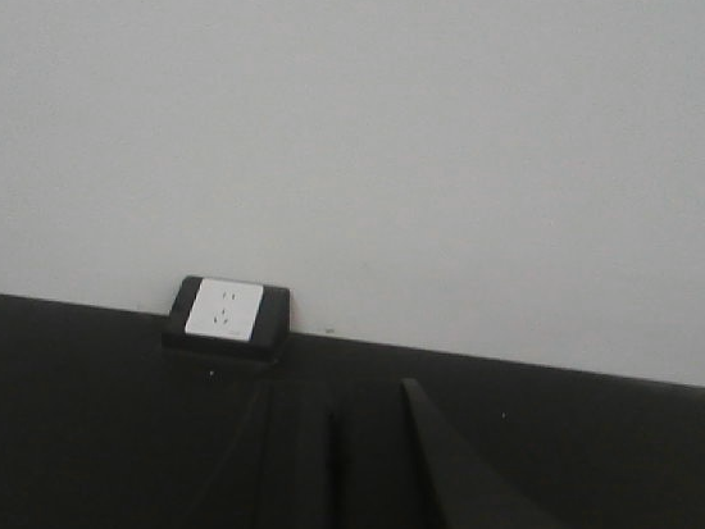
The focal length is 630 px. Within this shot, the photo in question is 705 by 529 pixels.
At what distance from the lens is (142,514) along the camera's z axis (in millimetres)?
536

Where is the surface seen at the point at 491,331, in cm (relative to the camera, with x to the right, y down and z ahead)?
(17.8, 8.5, 81.4)

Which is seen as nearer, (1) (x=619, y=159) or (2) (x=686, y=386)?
(1) (x=619, y=159)

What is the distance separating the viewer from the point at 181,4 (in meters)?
0.727

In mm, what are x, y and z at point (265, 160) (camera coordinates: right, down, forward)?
(-107, -128, 775)

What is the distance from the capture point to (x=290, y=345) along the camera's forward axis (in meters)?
0.823

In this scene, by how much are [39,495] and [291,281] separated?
0.385m

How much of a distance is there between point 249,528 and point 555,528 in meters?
0.037

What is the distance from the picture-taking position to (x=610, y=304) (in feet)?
2.559

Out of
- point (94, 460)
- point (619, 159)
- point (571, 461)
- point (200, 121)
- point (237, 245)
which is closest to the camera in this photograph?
point (94, 460)

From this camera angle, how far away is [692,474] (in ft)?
2.101

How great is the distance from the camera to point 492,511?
0.257 feet

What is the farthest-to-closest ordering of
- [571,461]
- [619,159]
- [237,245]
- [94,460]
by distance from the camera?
[237,245] > [619,159] > [571,461] > [94,460]

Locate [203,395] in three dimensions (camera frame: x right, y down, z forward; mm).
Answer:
(-166, 146, 700)

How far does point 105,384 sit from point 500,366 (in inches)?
18.70

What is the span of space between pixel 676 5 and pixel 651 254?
27.1 cm

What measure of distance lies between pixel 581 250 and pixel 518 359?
0.162m

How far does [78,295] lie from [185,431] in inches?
13.54

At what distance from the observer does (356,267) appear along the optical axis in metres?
0.809

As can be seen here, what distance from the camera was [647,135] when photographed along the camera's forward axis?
2.319 feet

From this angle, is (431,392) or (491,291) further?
(491,291)

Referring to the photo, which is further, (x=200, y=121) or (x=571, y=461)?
(x=200, y=121)

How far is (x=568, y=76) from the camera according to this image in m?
0.697
